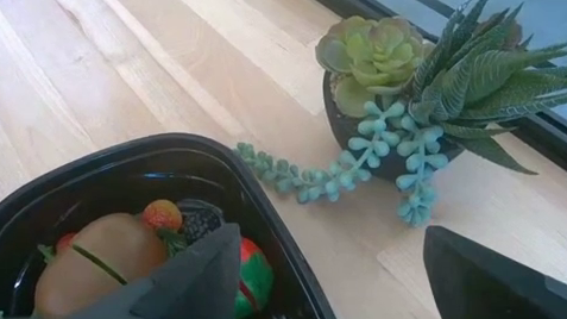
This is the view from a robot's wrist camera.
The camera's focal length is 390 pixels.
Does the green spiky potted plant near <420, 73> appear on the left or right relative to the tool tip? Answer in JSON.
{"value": "right"}

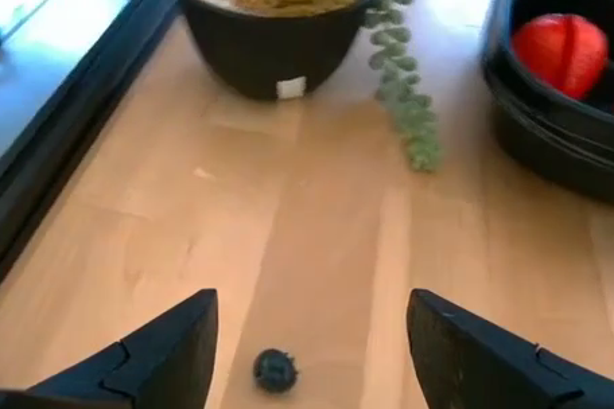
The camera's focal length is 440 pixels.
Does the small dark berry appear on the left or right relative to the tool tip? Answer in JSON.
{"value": "left"}

